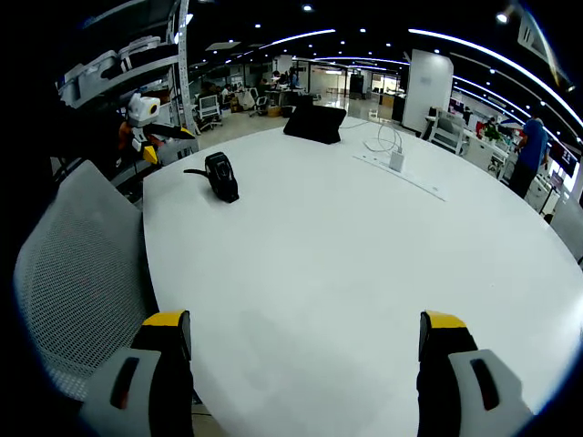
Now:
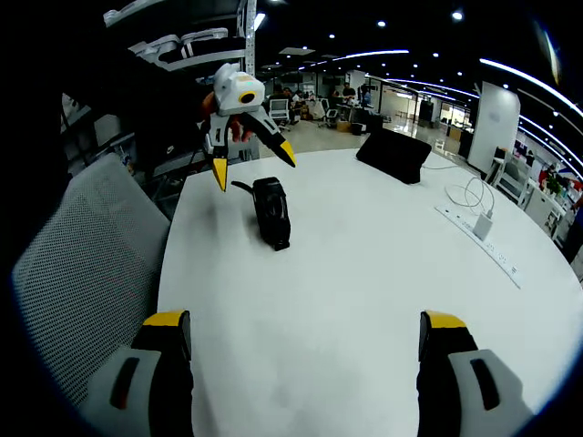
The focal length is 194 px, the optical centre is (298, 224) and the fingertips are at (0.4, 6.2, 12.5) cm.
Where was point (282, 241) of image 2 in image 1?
[233, 195]
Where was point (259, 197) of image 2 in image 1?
[210, 167]
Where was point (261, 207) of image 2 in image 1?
[214, 173]
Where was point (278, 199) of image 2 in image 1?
[225, 165]
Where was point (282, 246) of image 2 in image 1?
[234, 199]
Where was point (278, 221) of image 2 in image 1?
[227, 181]
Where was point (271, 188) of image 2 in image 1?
[219, 158]
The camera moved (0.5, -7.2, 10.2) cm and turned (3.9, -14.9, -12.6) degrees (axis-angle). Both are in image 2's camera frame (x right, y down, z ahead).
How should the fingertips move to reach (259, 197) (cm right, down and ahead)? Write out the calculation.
In image 1: (210, 167)
Lens distortion: too large to triangulate
Depth by eye: about 26.9 cm
Right of the camera: about -5.6 cm
Down from the camera: about -3.8 cm
Offset = (right, down, depth) - fingertips = (-5.6, -3.8, 26.9) - (0.4, 6.2, 12.5) = (-6.0, -10.0, 14.4) cm
Is that point where the fingertips would close? no
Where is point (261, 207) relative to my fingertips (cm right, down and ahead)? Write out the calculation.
In image 1: (214, 173)
Lens distortion: too large to triangulate
Depth by eye: about 26.9 cm
Right of the camera = (x - centre x) * depth / focal length = (261 - 298) * 26.9 / 194 = -5.1 cm
Down from the camera = (y - centre y) * depth / focal length = (207 - 224) * 26.9 / 194 = -2.4 cm
Offset = (right, down, depth) - fingertips = (-5.1, -2.4, 26.9) - (0.4, 6.2, 12.5) = (-5.5, -8.6, 14.4) cm
Is that point where the fingertips would close? no
